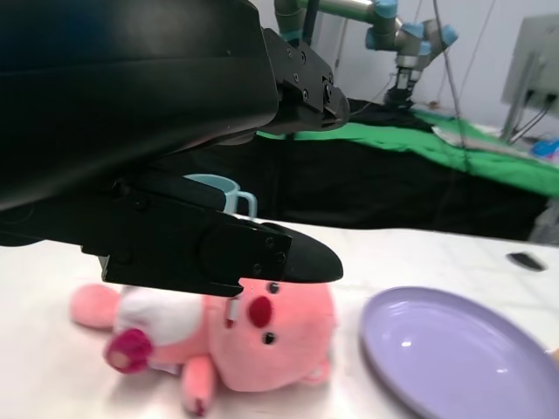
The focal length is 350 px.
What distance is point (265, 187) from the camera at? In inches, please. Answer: 39.9
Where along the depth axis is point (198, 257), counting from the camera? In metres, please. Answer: 0.095
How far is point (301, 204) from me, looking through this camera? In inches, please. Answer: 40.3
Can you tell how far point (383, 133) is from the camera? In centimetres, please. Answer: 104.2
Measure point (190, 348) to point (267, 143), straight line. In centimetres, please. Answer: 75.2
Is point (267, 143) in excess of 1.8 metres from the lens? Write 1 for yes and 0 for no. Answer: 0
